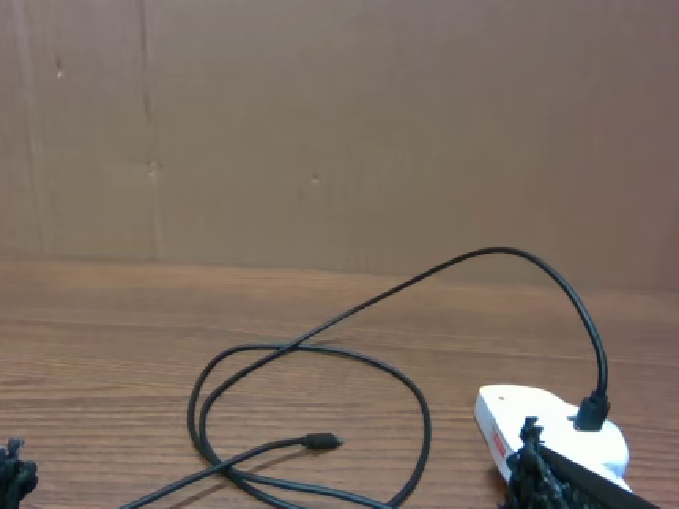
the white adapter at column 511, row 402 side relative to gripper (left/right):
right
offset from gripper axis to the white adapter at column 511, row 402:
173 millimetres right, 158 millimetres down
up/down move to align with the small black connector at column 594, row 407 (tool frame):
115 millimetres down
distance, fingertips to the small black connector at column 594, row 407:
273 millimetres
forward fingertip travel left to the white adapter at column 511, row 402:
224 millimetres
